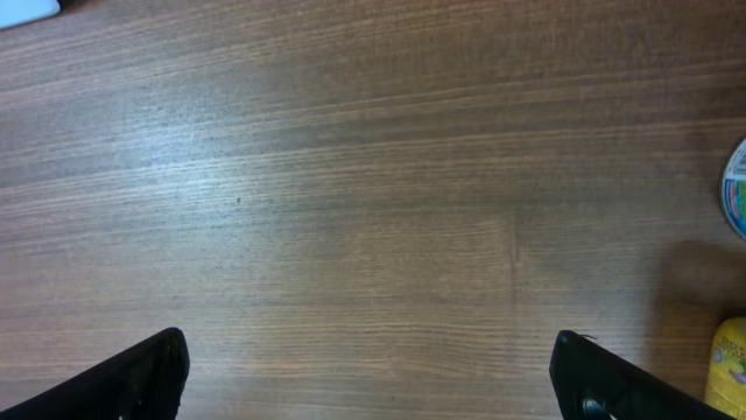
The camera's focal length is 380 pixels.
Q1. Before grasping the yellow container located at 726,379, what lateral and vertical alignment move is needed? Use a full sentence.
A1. The sideways and vertical offset from the gripper's axis to the yellow container located at 726,379 is 17.2 centimeters right and 7.9 centimeters down.

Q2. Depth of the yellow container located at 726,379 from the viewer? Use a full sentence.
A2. The yellow container located at 726,379 appears at a camera distance of 18.1 centimeters.

